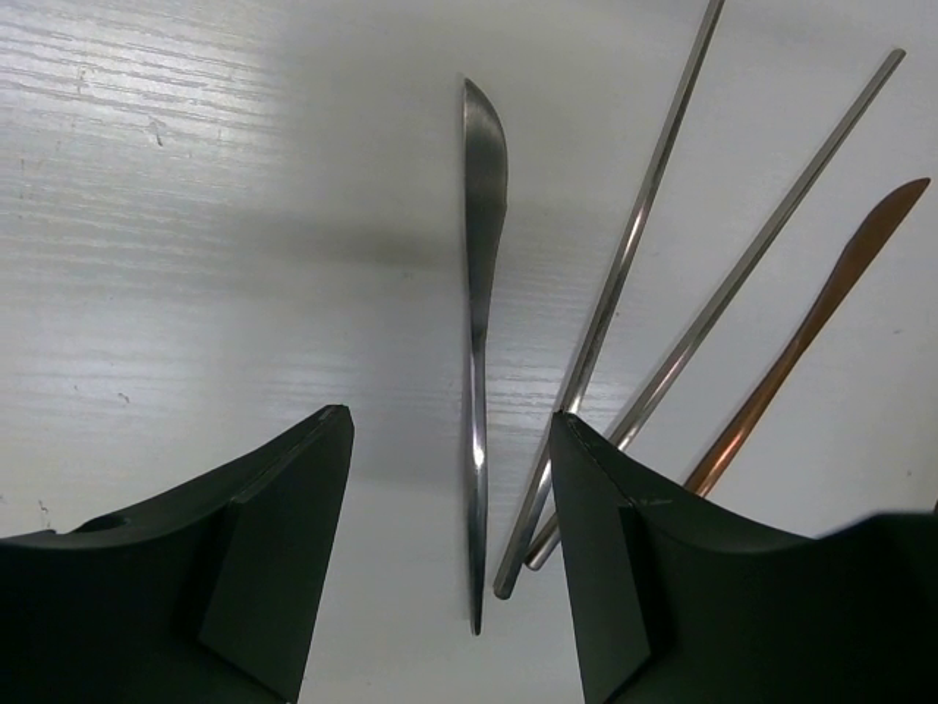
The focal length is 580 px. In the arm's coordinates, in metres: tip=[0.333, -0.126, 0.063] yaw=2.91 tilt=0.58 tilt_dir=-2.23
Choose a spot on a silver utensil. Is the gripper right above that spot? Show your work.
Silver utensil: pixel (484, 138)
Going straight down, the gripper lands at: (412, 355)
Offset right in the image: about 0.023 m
Offset up in the image: about 0.068 m
Image right, in the arm's axes = (cos(yaw), sin(yaw)) = (cos(2.91), sin(2.91)) = (-0.973, 0.230)
Image up, in the arm's axes = (-sin(yaw), cos(yaw)) = (-0.230, -0.973)
Move = offset right * image right + offset up * image up = 0.023 * (-0.973, 0.230) + 0.068 * (-0.230, -0.973) = (-0.038, -0.061) m
Goal = tip + move = (0.333, -0.126) + (-0.038, -0.061) = (0.295, -0.187) m
Distance to move = sqrt((-0.038)^2 + (-0.061)^2) = 0.072 m
Lined up (within 0.02 m)? 0.072 >= 0.02, so no
